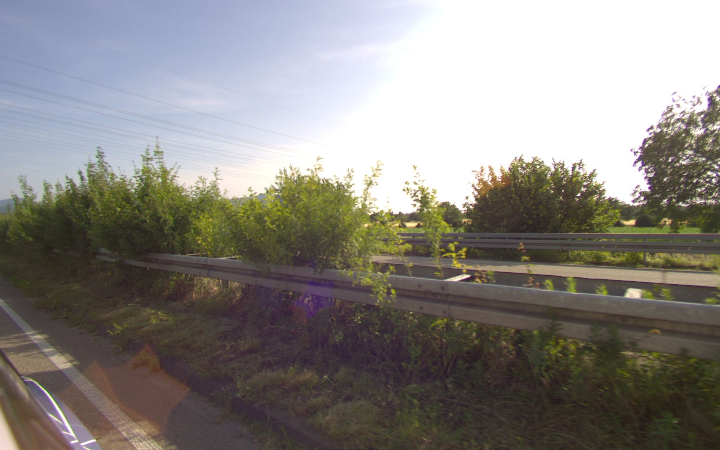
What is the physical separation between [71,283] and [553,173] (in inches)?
631

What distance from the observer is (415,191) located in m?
3.92

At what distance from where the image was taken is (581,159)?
577 inches

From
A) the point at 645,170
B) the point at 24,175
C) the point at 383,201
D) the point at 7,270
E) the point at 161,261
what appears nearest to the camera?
the point at 383,201

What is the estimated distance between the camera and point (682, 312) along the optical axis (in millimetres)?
2086

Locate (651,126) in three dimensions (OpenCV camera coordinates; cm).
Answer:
(2343, -745, 2949)

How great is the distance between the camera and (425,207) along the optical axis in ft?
12.7

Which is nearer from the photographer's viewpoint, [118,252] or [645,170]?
[118,252]

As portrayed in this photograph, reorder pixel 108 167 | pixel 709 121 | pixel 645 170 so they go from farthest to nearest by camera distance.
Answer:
pixel 645 170
pixel 709 121
pixel 108 167

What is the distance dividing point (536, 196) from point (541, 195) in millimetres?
842

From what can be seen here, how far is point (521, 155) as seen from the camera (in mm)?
15726

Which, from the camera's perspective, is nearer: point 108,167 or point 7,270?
point 108,167

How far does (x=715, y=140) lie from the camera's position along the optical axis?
29732 mm

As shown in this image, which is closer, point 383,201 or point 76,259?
point 383,201

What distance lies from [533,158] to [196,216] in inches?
528

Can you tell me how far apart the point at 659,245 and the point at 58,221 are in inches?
691

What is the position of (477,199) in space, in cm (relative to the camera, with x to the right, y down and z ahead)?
(1445, -275, 4397)

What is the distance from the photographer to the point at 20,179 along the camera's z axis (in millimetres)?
14914

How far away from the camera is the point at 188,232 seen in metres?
6.08

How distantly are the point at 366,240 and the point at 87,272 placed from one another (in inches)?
428

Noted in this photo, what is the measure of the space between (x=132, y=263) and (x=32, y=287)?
3102 millimetres

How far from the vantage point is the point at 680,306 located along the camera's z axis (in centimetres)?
208

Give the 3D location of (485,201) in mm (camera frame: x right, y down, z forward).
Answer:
(15060, -2450, 43189)
